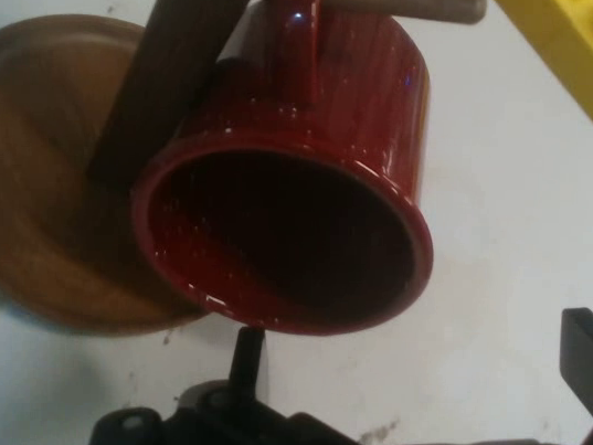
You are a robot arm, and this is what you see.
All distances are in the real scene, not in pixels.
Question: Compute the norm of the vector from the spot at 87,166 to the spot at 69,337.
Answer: The real-world distance between the spot at 87,166 and the spot at 69,337 is approximately 7.0 centimetres.

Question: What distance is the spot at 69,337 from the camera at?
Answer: Looking through the camera, the spot at 69,337 is about 25.8 centimetres away.

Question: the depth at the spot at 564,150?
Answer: By my estimate, the spot at 564,150 is 45.8 centimetres from the camera.

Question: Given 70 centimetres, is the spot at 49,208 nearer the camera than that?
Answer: Yes.

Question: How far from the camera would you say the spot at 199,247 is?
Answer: The spot at 199,247 appears at a camera distance of 25.1 centimetres.

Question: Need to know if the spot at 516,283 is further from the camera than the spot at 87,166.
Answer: Yes.

